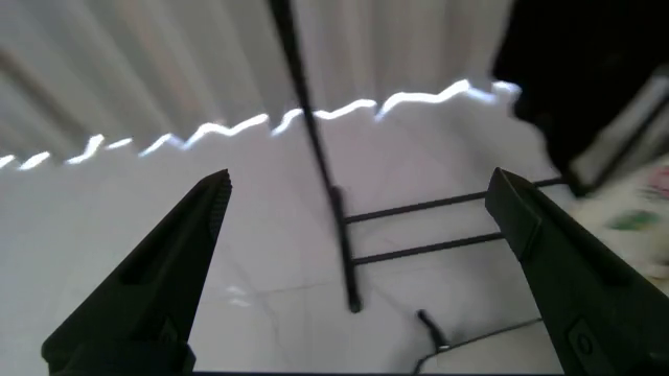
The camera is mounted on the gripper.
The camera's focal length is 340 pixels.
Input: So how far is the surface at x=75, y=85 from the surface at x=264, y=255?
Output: 0.863m
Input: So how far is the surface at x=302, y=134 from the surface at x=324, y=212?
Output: 0.358m
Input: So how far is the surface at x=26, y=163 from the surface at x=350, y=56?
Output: 1.389m
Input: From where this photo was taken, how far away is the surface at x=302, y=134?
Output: 1.305m
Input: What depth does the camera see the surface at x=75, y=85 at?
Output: 1.134m
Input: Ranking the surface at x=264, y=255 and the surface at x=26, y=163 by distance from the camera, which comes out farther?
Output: The surface at x=26, y=163
